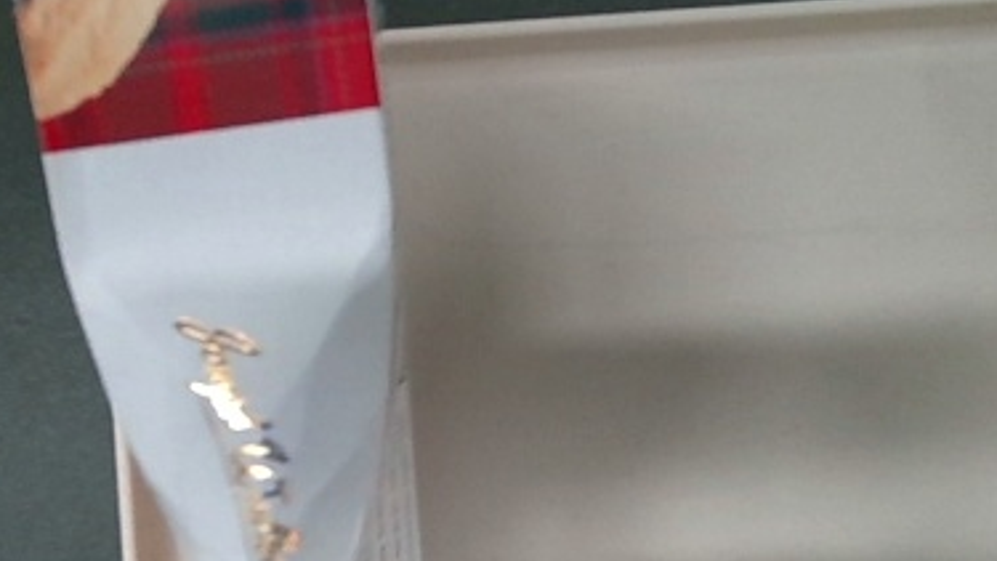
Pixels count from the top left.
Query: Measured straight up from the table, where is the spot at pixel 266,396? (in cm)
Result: It's 11.0 centimeters up.
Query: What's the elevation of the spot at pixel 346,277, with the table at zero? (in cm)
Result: It's 10.8 centimeters up.
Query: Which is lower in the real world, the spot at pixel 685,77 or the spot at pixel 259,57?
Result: It's the spot at pixel 685,77.
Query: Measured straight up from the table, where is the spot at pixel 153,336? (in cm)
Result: It's 11.0 centimeters up.
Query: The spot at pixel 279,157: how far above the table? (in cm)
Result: It's 10.9 centimeters up.
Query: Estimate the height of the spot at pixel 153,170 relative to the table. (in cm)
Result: Its height is 11.0 centimeters.
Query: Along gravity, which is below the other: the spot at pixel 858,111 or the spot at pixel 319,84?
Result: It's the spot at pixel 858,111.
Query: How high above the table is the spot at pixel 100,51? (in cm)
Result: Its height is 11.1 centimeters.
